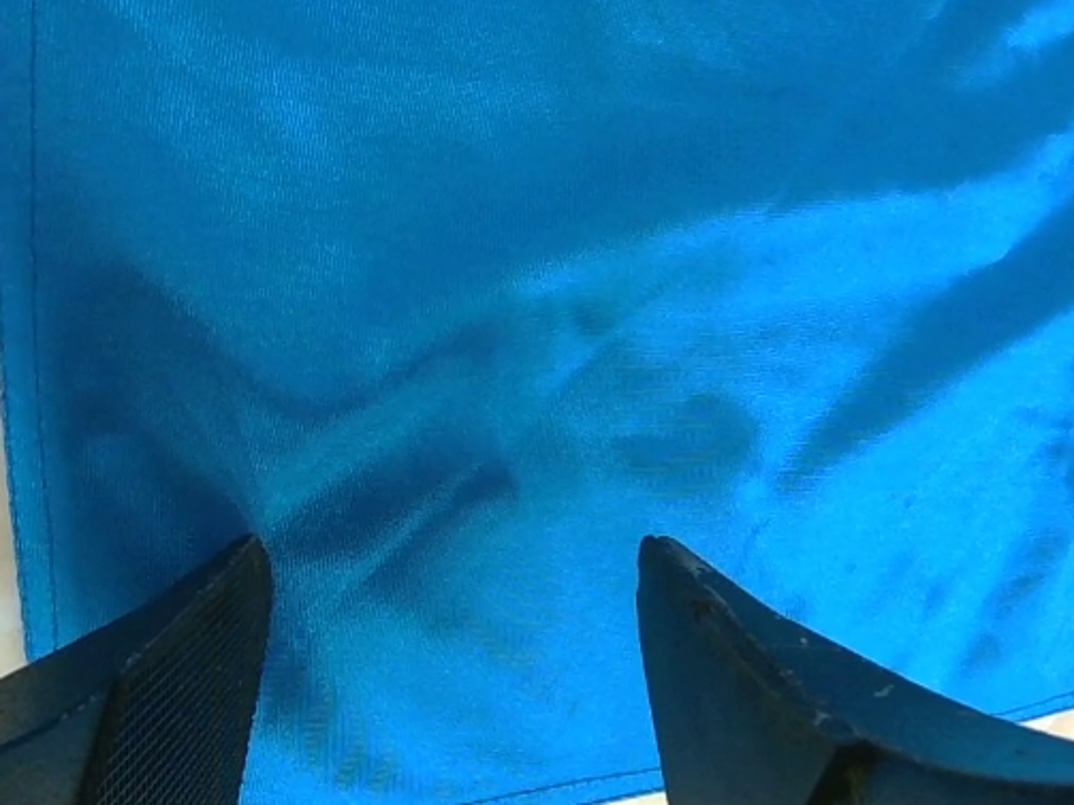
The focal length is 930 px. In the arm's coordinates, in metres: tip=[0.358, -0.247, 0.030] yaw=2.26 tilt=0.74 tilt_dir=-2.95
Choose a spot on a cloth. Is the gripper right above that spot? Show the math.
Cloth: pixel (784, 248)
Where the gripper would land: (414, 531)
Error right in the image ≈ 0.076 m
Error up in the image ≈ 0.049 m
Image right, in the arm's axes = (cos(yaw), sin(yaw)) = (cos(2.26), sin(2.26)) = (-0.636, 0.772)
Image up, in the arm's axes = (-sin(yaw), cos(yaw)) = (-0.772, -0.636)
Move = error right × image right + error up × image up = 0.076 × (-0.636, 0.772) + 0.049 × (-0.772, -0.636) = (-0.086, 0.028) m
Target = tip + move = (0.358, -0.247) + (-0.086, 0.028) = (0.272, -0.219) m
Distance to move = √((-0.086)² + 0.028²) = 0.090 m
Lined up (within 0.02 m)? 0.090 ≥ 0.02, so no
